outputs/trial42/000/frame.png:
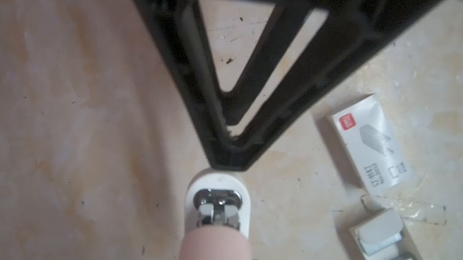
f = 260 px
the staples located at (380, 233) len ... 30 mm
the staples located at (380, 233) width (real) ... 21 mm
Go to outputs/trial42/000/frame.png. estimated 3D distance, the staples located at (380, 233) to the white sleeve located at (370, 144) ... 53 mm
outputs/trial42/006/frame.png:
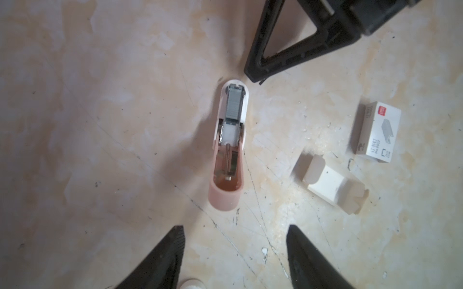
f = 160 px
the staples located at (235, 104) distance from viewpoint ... 150 mm
